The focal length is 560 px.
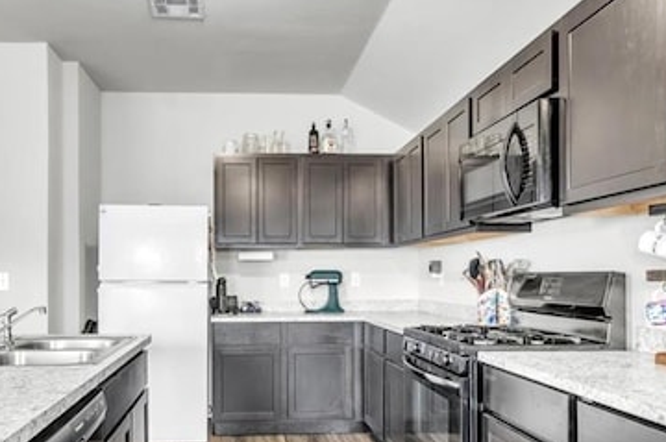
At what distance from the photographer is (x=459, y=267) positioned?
161 inches

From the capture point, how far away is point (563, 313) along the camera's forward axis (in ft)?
8.46

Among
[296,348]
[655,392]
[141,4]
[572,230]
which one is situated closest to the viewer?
[655,392]

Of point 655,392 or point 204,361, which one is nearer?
point 655,392

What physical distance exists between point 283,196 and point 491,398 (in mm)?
2707

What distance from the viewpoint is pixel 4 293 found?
3.51 m

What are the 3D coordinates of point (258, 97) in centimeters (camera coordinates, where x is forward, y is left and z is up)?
(485, 65, 103)

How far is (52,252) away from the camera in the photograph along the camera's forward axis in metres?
3.72

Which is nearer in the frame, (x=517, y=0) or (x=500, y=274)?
(x=517, y=0)

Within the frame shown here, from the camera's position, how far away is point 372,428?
381 centimetres

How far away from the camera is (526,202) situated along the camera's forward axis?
2334mm

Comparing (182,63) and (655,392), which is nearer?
(655,392)

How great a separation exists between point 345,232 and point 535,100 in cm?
234

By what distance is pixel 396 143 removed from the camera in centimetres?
504

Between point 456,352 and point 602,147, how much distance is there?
2.95ft

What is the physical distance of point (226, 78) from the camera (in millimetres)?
4446

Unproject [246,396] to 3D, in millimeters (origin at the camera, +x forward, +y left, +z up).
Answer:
(3956, 635, -1296)

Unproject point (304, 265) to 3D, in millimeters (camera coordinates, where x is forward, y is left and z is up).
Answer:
(4747, 256, -389)

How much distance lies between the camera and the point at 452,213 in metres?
3.21

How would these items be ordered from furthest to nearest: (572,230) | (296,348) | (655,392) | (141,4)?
(296,348) > (141,4) > (572,230) > (655,392)

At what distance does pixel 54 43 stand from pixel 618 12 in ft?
10.9

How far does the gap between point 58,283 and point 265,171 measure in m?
1.77

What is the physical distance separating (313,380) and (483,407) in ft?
6.98
